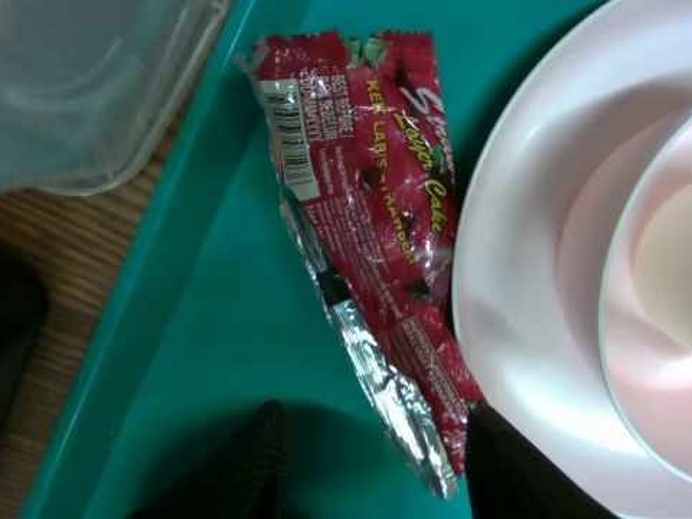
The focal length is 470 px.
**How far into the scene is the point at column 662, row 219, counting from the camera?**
5.7 inches

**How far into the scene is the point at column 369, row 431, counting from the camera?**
6.8 inches

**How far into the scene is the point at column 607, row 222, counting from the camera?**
4.6 inches

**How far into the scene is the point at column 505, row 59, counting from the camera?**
5.9 inches

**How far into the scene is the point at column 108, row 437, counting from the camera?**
6.5 inches

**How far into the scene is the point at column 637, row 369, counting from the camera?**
6.4 inches

